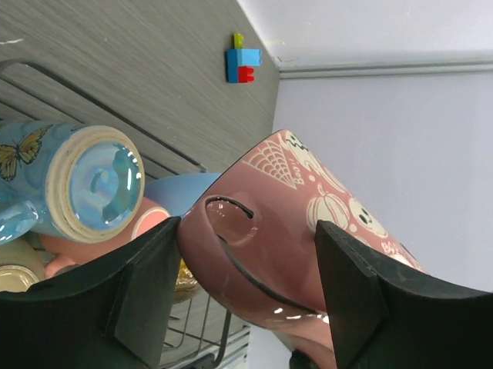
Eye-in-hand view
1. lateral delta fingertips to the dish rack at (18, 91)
21.3 cm left.
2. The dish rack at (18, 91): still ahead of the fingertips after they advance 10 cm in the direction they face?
Yes.
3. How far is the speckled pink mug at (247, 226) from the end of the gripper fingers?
1.0 cm.
